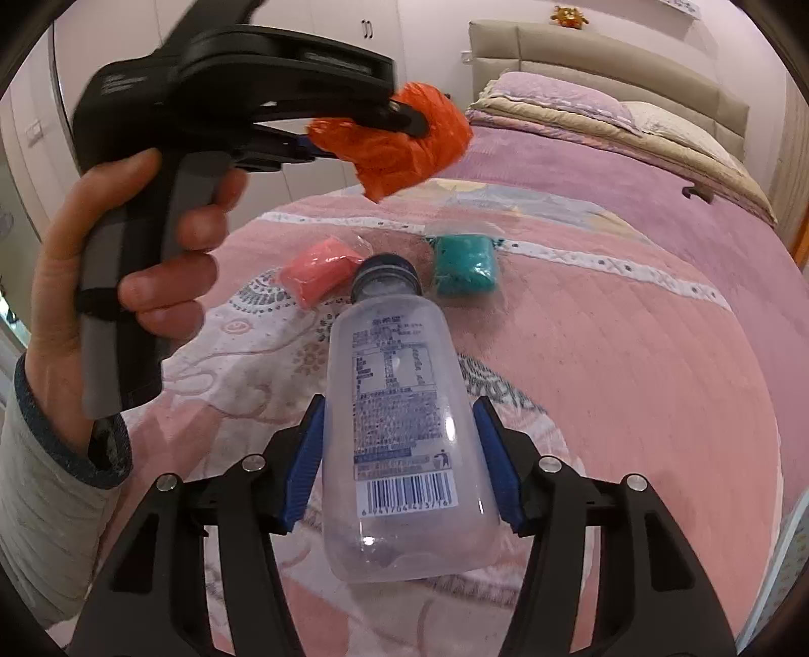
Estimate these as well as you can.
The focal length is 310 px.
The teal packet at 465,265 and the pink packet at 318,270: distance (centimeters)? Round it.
10 centimeters
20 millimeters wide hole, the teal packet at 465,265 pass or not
no
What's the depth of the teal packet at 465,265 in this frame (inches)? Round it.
7 inches
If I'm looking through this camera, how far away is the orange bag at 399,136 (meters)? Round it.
0.14 meters
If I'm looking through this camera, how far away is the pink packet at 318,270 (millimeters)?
201 millimeters
